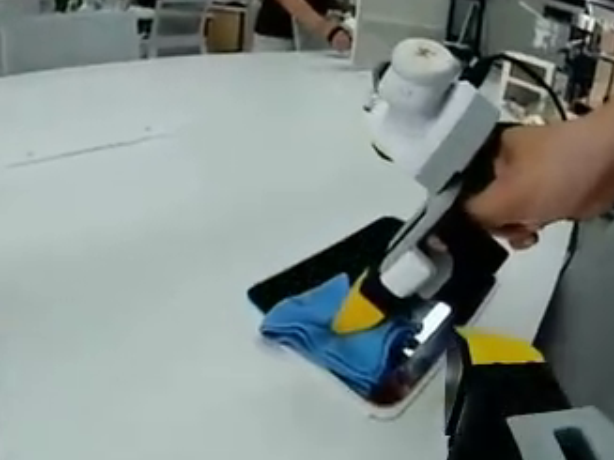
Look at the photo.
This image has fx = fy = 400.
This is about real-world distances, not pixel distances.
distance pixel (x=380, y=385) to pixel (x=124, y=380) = 18 cm
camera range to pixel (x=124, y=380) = 24 cm
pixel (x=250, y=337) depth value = 30 cm
